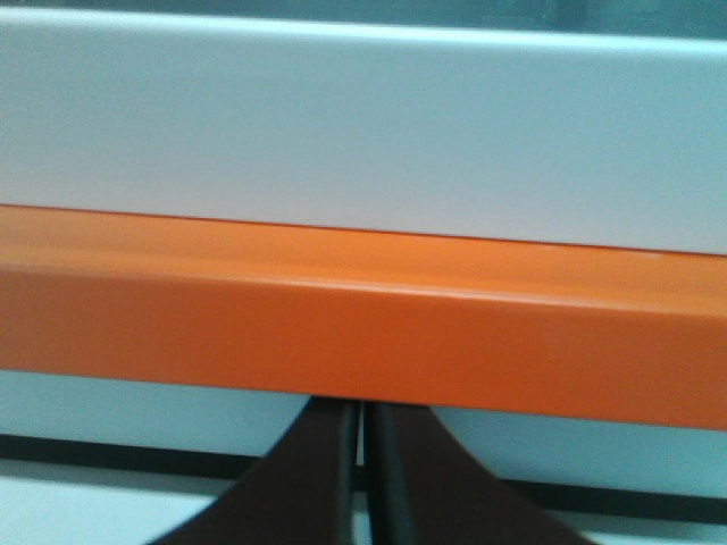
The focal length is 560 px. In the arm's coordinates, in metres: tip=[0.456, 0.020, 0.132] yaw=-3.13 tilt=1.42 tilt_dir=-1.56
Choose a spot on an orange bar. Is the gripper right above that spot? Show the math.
Orange bar: at (364, 329)
Where the gripper would land: (367, 395)
Offset right in the image ≈ -0.001 m
Offset up in the image ≈ -0.017 m, after correcting for the viewing angle (in raw pixels, the point is above the landing spot)
Image right, in the arm's axes = (cos(yaw), sin(yaw)) = (cos(-3.13), sin(-3.13)) = (-1.000, -0.012)
Image up, in the arm's axes = (-sin(yaw), cos(yaw)) = (0.012, -1.000)
Move = offset right × image right + offset up × image up = -0.001 × (-1.000, -0.012) + (-0.017) × (0.012, -1.000) = (0.001, 0.017) m
New position = tip + move = (0.456, 0.020) + (0.001, 0.017) = (0.457, 0.037) m
Distance to move = √(0.001² + 0.017²) = 0.017 m
Lined up (within 0.02 m)? 0.017 < 0.02, so yes
